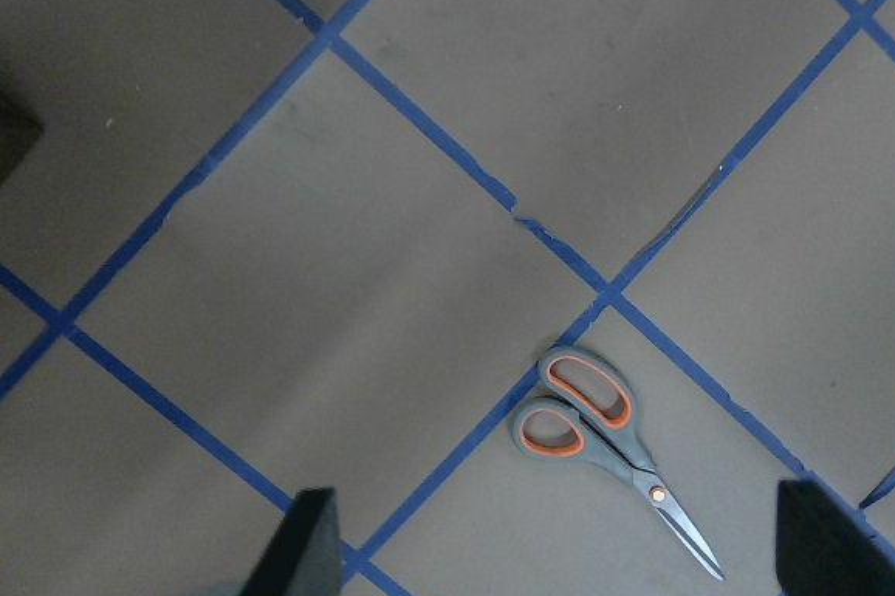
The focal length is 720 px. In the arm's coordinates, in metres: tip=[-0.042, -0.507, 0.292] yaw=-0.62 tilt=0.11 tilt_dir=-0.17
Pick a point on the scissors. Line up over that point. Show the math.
Scissors: at (596, 434)
Where the gripper would land: (475, 306)
Offset right in the image ≈ 0.076 m
Offset up in the image ≈ -0.086 m
Image right, in the arm's axes = (cos(yaw), sin(yaw)) = (cos(-0.62), sin(-0.62)) = (0.814, -0.581)
Image up, in the arm's axes = (-sin(yaw), cos(yaw)) = (0.581, 0.814)
Move = offset right · image right + offset up · image up = 0.076 · (0.814, -0.581) + (-0.086) · (0.581, 0.814) = (0.012, -0.114) m
New position = tip + move = (-0.042, -0.507) + (0.012, -0.114) = (-0.030, -0.621) m
Distance to move = √(0.012² + (-0.114)²) = 0.115 m
Already lined up (within 0.02 m)? 0.115 ≥ 0.02, so no
